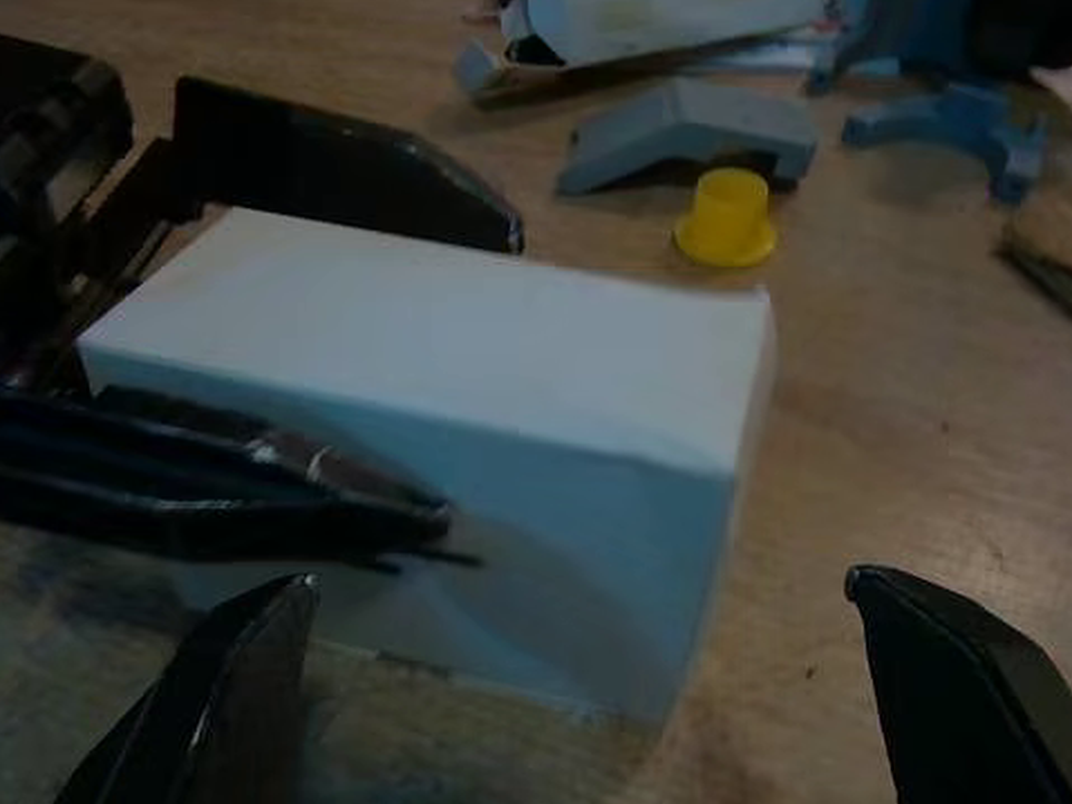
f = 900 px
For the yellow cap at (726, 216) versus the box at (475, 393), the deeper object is the yellow cap.
